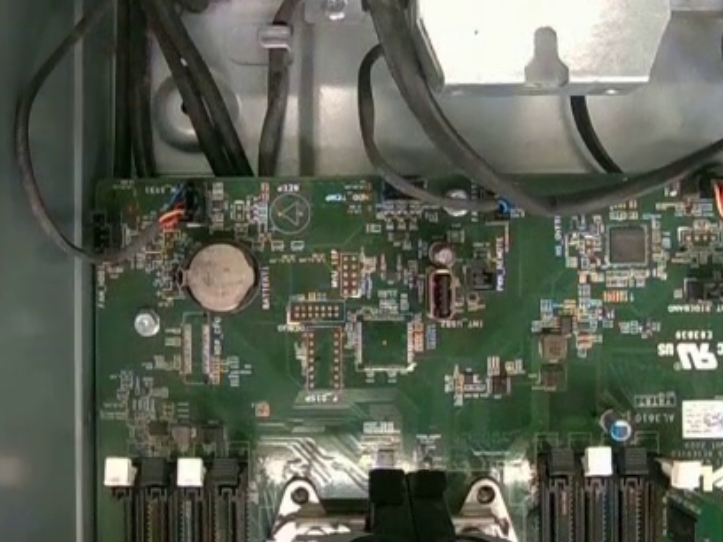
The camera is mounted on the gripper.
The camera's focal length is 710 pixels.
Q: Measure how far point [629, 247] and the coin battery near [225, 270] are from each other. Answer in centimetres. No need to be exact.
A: Approx. 12cm.
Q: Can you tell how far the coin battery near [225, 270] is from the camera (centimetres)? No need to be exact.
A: Approx. 21cm.
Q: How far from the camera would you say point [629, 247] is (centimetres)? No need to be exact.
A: Approx. 21cm.
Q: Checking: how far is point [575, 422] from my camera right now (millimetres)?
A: Approx. 214mm.
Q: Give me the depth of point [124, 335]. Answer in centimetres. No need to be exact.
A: Approx. 22cm.
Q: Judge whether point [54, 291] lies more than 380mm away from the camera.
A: No.
